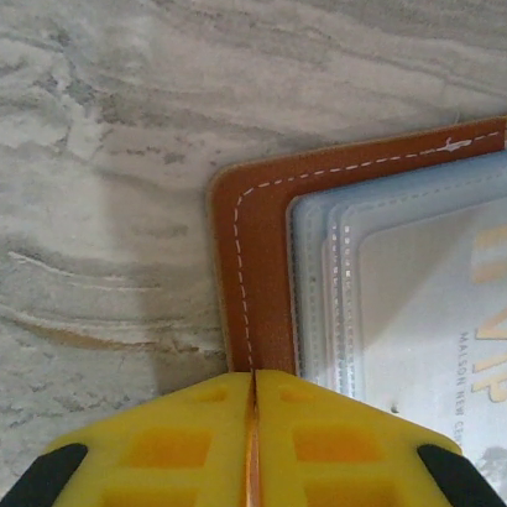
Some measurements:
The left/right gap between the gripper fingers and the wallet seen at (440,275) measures 3.5 cm to the right.
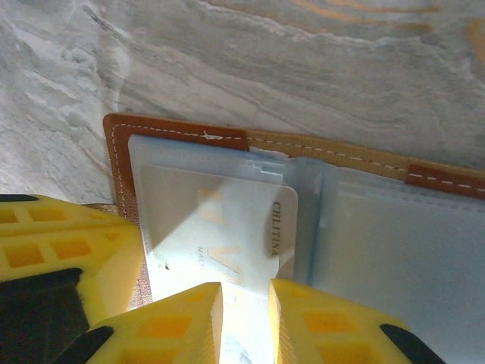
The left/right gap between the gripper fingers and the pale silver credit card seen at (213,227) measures 1.1 cm to the left.
